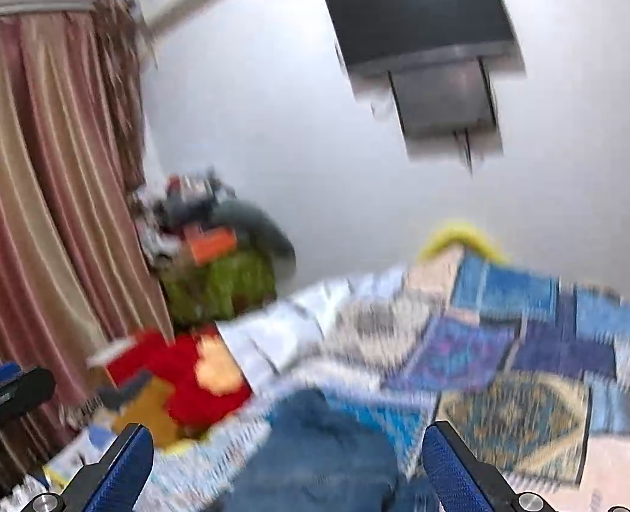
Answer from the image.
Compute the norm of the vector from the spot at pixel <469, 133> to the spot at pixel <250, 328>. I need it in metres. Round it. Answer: Straight line: 1.21 m.
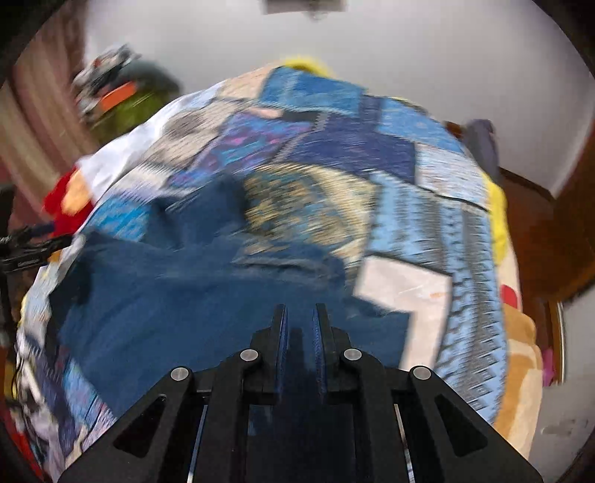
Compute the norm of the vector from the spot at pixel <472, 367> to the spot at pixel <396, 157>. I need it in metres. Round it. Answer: Straight line: 0.32 m.
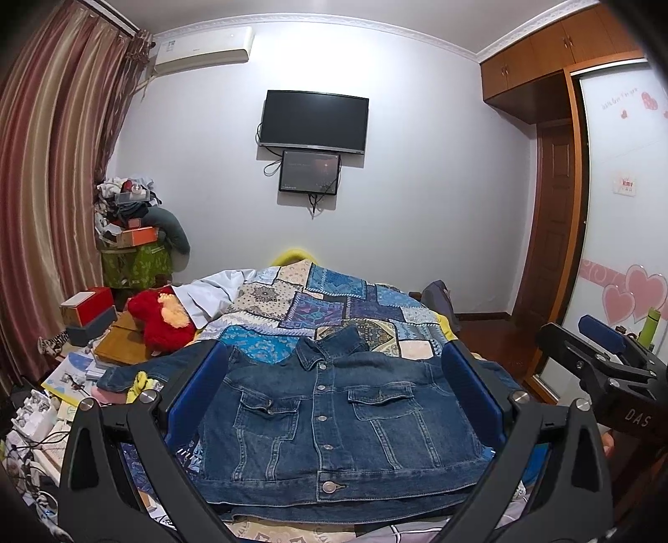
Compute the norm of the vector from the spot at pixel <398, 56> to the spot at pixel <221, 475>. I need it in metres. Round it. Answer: Straight line: 2.50 m.
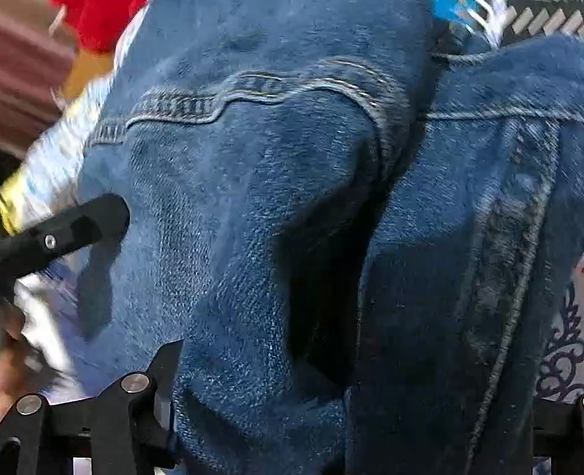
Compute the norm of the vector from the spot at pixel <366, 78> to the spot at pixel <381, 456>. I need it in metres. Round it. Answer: Straight line: 0.09 m.
